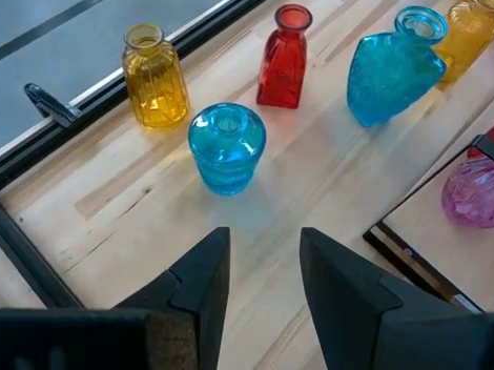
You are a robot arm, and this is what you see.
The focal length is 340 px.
If the amber ribbed vase located at (x=156, y=77) should be pushed toward the slim red vase located at (x=284, y=56), do the fingers go on its right or left side in the camera image?
left
Which direction should the slim red vase located at (x=284, y=56) be nudged, left or right, to bring it sideways toward the larger cyan vase located at (x=394, y=68) in the picture?
right
From the camera, which is not to the left of the other, the cyan round vase located at (x=227, y=147) or the larger cyan vase located at (x=394, y=68)?
the larger cyan vase
On a round trip from its current spot to the amber ribbed vase located at (x=156, y=77) and back, does the gripper's return leg head left in the camera view?
no
Scrolling through this picture from its lower end, which of the cyan round vase located at (x=227, y=147) or the larger cyan vase located at (x=394, y=68) do you come across first?
the cyan round vase
